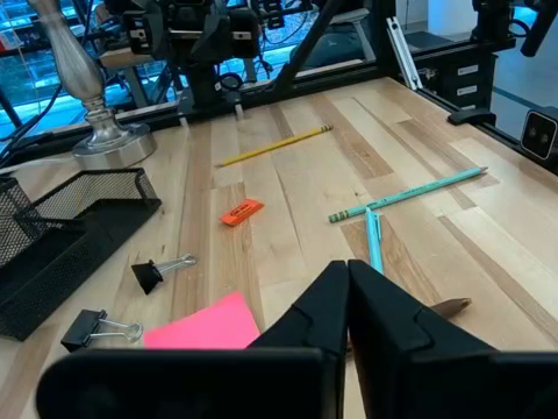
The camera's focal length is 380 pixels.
Left/right direction to push the red eraser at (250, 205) to the clip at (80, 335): left.
The clip is the target; the vertical direction the red eraser needs to travel in the image is down.
toward the red eraser, the camera-relative depth direction for the clip: farther
